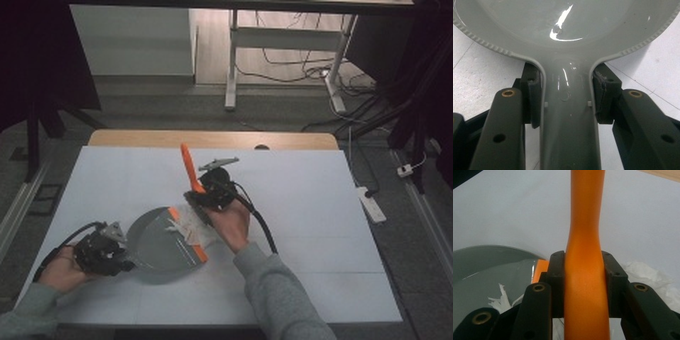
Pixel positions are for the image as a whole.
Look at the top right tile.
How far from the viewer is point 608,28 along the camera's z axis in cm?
11.7

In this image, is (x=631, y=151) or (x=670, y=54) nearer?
(x=631, y=151)

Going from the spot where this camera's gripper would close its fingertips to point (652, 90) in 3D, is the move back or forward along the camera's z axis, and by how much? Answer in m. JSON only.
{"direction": "forward", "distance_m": 0.020}

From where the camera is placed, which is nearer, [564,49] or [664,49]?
[564,49]

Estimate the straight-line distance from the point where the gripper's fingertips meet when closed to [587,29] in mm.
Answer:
43

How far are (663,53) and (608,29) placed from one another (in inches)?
2.04

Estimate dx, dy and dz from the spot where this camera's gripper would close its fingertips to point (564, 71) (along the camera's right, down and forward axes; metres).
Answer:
(0.003, -0.004, -0.011)

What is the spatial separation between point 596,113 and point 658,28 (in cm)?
6.6

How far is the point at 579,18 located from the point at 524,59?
5.5 cm

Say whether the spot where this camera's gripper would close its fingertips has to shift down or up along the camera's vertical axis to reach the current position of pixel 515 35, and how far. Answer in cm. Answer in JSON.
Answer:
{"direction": "up", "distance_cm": 3.1}

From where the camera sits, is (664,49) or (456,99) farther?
(664,49)

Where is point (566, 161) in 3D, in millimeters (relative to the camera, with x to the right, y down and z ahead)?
(0, 38, 77)

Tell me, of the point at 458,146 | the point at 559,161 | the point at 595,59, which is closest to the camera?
the point at 458,146

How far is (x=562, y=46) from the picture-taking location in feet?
0.365

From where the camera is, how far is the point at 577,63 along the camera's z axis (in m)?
0.100

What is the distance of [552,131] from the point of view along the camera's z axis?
8.3 centimetres

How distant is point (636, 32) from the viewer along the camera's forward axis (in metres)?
0.107

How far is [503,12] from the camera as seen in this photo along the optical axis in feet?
0.351

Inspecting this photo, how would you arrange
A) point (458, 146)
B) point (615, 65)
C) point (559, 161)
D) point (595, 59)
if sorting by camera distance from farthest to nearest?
point (615, 65)
point (595, 59)
point (559, 161)
point (458, 146)

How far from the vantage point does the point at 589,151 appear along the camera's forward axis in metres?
0.080

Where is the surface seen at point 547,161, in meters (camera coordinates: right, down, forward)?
(-0.010, 0.040, 0.080)

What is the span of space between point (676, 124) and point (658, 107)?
0.040 ft

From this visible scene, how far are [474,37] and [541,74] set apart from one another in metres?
0.043

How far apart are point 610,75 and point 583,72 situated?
18mm

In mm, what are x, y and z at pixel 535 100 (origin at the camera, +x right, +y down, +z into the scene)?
(-16, 8, 79)

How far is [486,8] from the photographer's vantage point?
10.5 cm

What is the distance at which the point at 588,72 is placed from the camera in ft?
0.314
